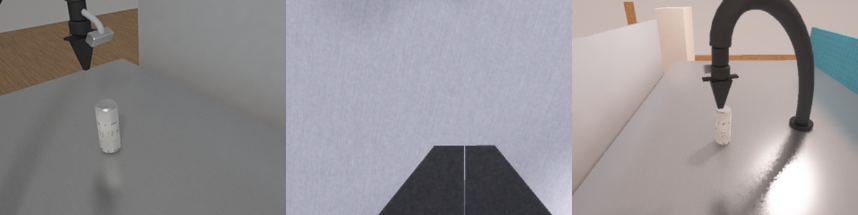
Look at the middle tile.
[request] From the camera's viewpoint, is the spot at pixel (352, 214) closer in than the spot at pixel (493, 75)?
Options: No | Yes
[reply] No
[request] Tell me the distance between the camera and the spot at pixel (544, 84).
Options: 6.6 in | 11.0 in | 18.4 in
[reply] 11.0 in
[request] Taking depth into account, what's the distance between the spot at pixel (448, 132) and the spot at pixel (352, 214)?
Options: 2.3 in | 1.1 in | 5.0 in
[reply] 5.0 in
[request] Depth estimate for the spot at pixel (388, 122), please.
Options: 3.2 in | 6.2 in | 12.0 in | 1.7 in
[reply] 12.0 in
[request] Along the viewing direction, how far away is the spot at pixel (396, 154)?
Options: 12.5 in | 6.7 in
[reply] 12.5 in
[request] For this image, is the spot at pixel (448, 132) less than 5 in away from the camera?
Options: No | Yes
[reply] No
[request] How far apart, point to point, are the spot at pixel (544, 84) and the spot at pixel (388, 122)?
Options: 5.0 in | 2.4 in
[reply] 5.0 in
